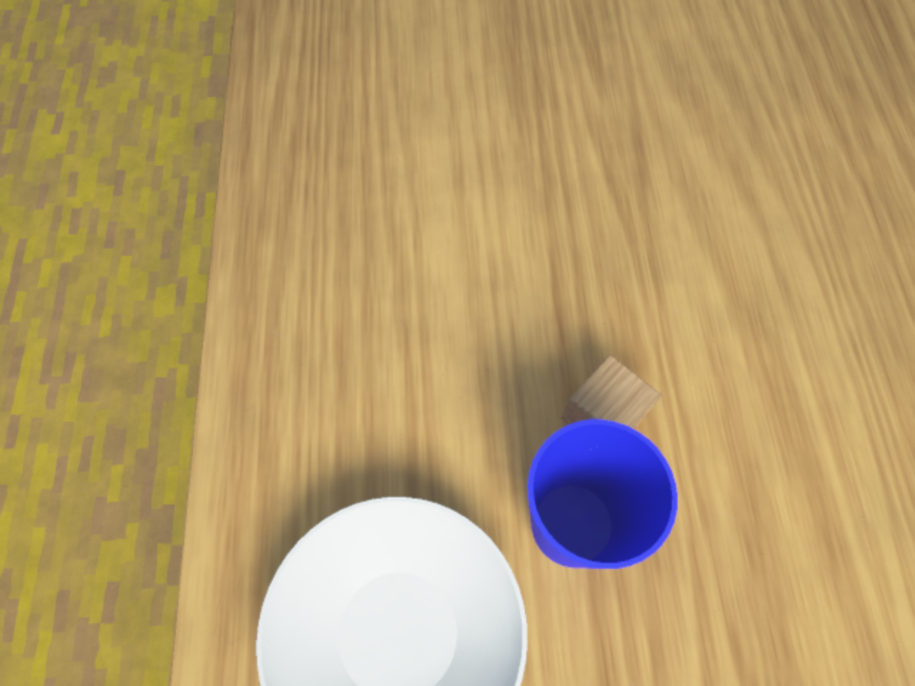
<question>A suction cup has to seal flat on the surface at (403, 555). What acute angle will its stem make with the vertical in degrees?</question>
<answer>39</answer>
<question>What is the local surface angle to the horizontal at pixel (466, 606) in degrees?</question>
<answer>39</answer>
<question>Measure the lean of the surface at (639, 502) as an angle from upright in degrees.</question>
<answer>7</answer>
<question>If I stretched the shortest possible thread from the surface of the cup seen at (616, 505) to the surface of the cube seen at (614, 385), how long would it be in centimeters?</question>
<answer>2</answer>
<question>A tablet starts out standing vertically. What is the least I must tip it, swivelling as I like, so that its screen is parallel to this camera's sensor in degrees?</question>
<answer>66</answer>
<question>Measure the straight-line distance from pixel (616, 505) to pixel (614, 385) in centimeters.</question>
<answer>8</answer>
